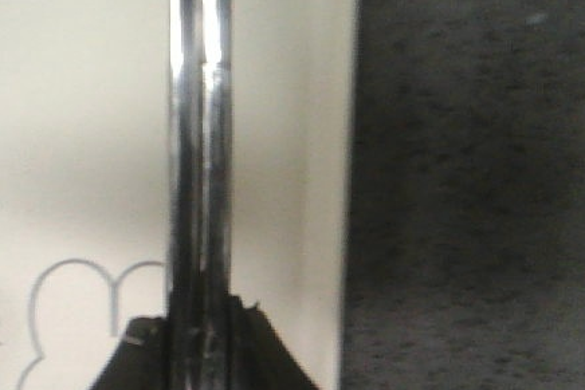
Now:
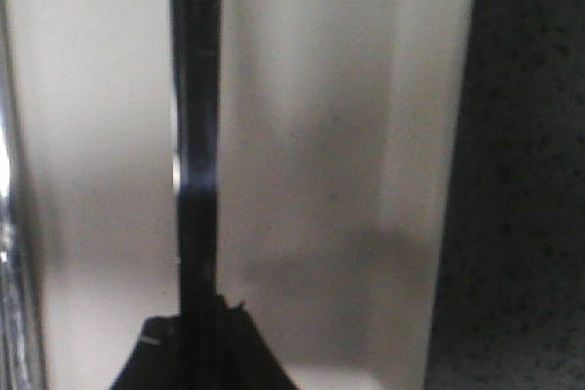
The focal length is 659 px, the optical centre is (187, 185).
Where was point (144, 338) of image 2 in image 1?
on the gripper
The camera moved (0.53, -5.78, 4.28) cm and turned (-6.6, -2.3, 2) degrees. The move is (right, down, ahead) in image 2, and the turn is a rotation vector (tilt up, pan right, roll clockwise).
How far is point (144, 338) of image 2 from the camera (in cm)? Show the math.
Match in image 1: it moves with the camera, so can't triangulate
Depth ~ 10.4 cm
